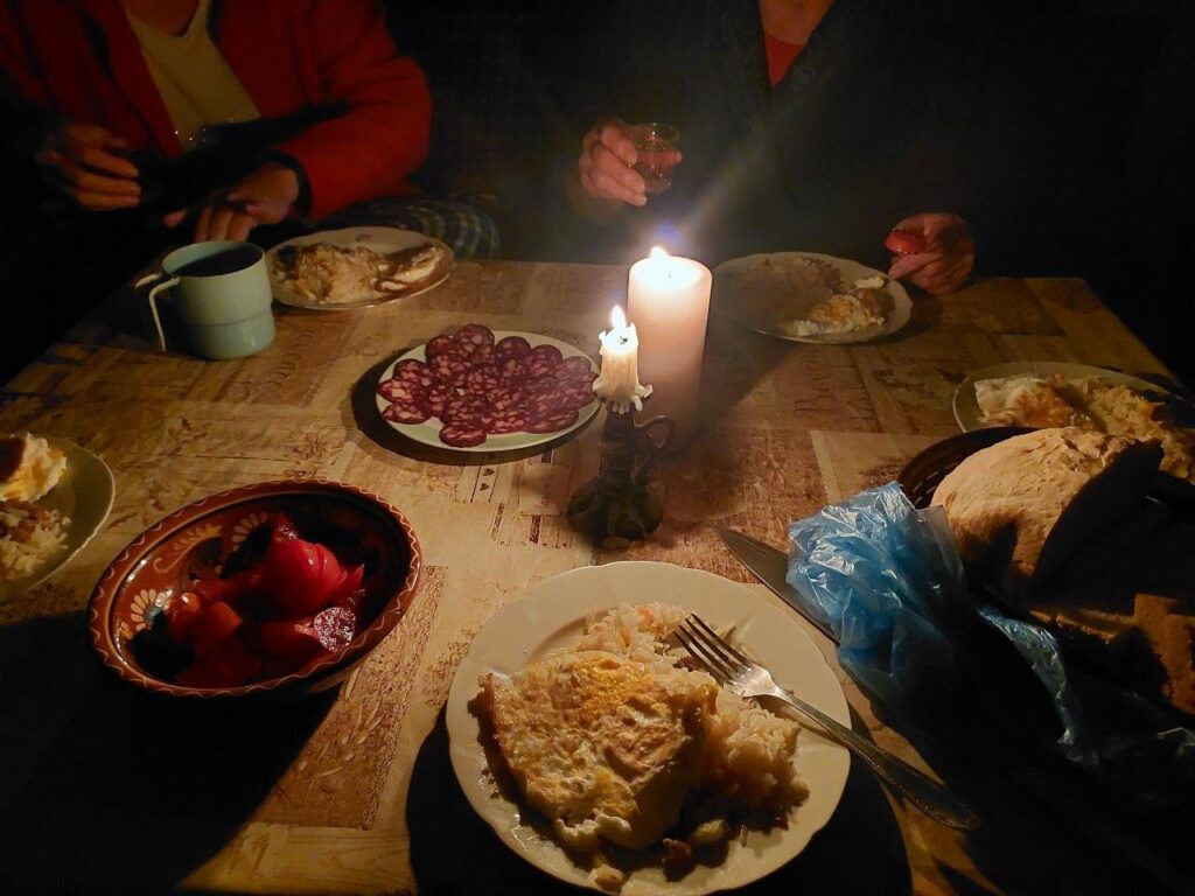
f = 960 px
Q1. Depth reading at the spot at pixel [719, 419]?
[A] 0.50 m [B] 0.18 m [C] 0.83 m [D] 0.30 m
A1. C

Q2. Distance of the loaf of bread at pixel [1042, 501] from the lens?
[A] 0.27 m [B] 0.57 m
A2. B

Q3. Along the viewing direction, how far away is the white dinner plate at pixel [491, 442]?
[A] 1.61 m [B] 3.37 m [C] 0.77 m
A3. C

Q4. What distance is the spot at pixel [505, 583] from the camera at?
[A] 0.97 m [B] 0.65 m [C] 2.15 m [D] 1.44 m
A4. B

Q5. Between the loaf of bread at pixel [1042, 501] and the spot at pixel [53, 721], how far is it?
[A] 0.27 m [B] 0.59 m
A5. B

